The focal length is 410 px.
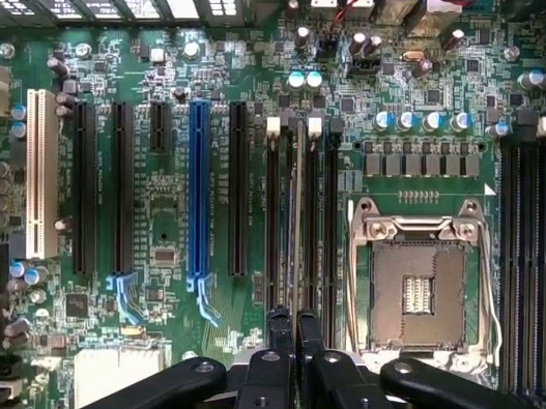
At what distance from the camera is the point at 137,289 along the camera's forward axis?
21.5cm

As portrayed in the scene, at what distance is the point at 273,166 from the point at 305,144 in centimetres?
2.0

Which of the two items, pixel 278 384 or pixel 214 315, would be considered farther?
pixel 214 315

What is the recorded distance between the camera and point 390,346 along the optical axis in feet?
0.706

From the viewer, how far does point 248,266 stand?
8.52 inches

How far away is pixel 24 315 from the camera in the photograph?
0.699 feet

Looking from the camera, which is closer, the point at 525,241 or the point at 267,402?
the point at 267,402

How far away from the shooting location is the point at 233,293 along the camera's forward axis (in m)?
0.216

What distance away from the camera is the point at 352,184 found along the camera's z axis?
0.218 m

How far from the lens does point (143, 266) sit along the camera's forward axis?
215mm

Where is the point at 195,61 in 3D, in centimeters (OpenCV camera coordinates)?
(-4.2, -7.6, 21.7)

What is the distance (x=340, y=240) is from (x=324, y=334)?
0.164ft

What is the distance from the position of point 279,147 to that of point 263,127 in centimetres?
1.4

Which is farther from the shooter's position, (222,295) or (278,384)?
(222,295)

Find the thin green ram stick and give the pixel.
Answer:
[298,216]

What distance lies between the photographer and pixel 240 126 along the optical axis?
0.209 m

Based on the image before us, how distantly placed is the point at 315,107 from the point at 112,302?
5.91 inches

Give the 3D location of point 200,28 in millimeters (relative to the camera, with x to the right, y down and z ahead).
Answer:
(-39, -94, 217)
